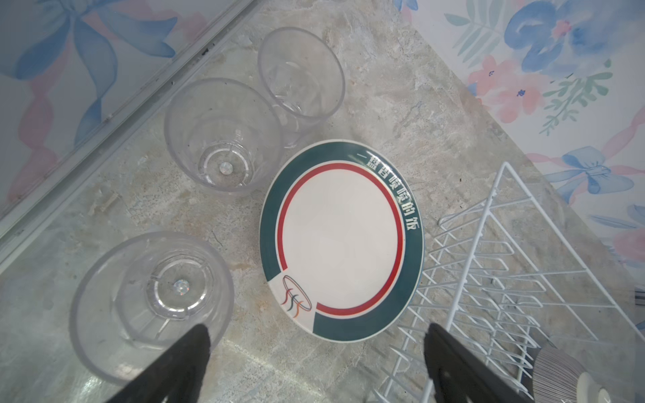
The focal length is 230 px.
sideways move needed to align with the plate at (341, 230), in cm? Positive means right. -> 3.1
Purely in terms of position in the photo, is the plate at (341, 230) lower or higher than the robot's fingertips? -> higher
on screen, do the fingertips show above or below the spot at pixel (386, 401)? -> above
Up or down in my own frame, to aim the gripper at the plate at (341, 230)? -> down
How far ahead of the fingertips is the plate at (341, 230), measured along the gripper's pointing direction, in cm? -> 16.0
